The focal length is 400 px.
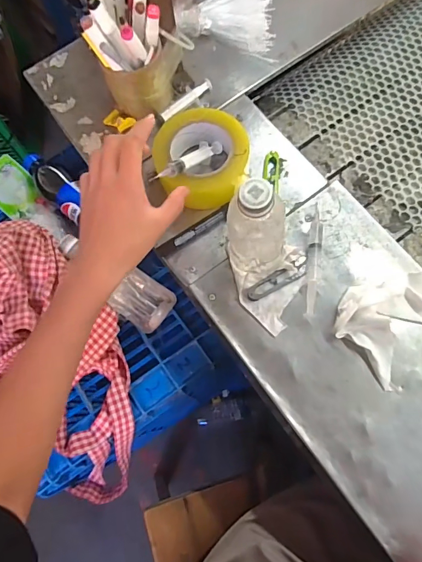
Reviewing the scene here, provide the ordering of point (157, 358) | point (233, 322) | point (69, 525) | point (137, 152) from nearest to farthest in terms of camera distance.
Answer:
point (137, 152)
point (233, 322)
point (157, 358)
point (69, 525)

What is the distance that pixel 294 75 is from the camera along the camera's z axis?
2.185 feet

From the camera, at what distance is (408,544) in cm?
41.4

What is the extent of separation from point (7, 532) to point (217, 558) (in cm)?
31.1

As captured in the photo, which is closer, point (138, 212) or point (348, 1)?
point (138, 212)

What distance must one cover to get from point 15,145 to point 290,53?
1.021 meters

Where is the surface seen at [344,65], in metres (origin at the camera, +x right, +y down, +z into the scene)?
(0.214, -0.344, 0.642)

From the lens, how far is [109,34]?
0.460 metres

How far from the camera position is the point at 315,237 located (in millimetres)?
506

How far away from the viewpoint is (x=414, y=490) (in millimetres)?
428

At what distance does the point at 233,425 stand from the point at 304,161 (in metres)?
0.812

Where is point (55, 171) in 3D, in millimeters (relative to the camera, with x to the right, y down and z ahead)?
(-247, -173, 635)

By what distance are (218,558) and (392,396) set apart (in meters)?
0.303

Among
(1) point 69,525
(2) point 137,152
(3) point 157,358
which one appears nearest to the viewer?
(2) point 137,152

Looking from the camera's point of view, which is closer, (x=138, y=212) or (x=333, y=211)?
(x=138, y=212)

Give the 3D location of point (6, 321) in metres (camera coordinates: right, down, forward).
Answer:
(-0.257, 0.051, 0.504)

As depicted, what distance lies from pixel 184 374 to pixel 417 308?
32.0 cm

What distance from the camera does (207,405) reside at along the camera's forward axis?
3.797 ft

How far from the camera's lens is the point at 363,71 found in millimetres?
633

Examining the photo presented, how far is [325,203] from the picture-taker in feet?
1.727

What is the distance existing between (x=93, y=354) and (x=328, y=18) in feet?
2.014

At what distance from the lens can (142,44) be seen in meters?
0.490

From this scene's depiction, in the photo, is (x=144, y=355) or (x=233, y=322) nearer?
(x=233, y=322)
